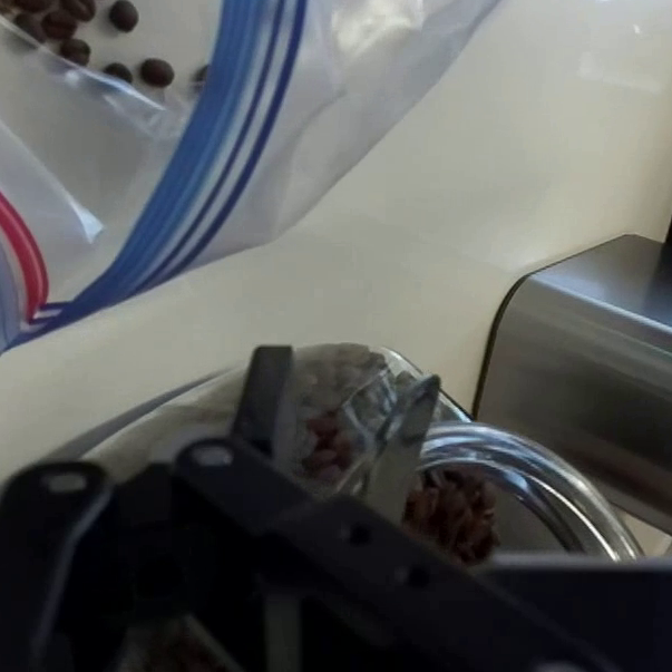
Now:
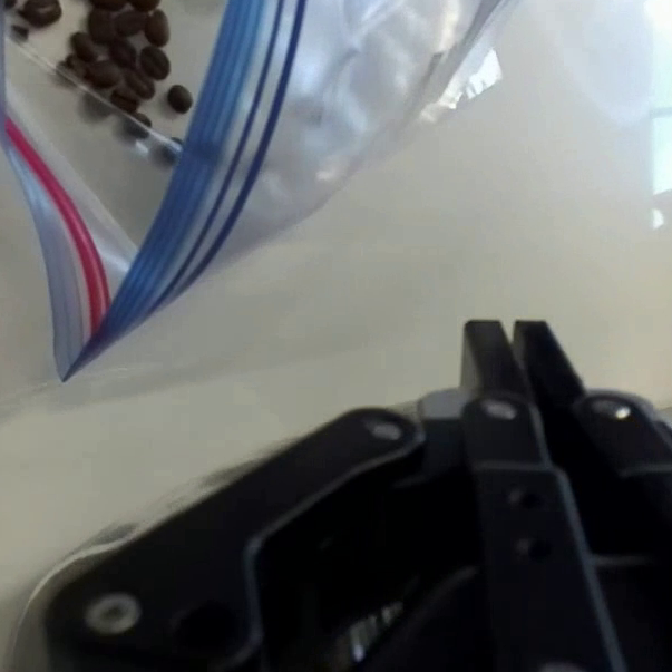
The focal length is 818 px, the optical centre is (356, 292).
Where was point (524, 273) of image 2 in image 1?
[468, 148]
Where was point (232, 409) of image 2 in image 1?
[165, 325]
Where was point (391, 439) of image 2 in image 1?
on the gripper
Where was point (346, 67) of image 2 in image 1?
[327, 107]
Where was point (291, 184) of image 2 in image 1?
[254, 225]
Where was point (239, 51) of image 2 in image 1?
[212, 125]
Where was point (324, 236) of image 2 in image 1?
hidden
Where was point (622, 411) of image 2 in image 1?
on the gripper
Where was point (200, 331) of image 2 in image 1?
hidden
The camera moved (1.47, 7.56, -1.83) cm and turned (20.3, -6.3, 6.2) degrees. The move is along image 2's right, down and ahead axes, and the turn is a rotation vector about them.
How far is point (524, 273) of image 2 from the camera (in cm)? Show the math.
Same point in image 1: (468, 148)
Lens distortion: small
Without the rotation = (468, 148) rotated by (-20.3, 6.3, -6.2) degrees = (561, 424)
Shift in y = 424 - 273 = 151 px
Pixels from centre = 424 - 292 = 132 px
Depth = (focal length * move down - pixels from centre * move ahead) / shift = (818 * 7.56 - 132 * (-1.83)) / 151 = (6184.08 - (-241.56)) / 151 = 6425.64 / 151 = 42.6 cm
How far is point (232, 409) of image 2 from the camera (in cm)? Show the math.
Same point in image 1: (165, 325)
Lens distortion: small
Without the rotation = (165, 325) rotated by (-20.3, 6.3, -6.2) degrees = (268, 646)
Shift in y = 646 - 409 = 237 px
Pixels from centre = 646 - 292 = 354 px
Depth = (focal length * move down - pixels from centre * move ahead) / shift = (818 * 7.56 - 354 * (-1.83)) / 237 = (6184.08 - (-647.82)) / 237 = 6831.9 / 237 = 28.8 cm
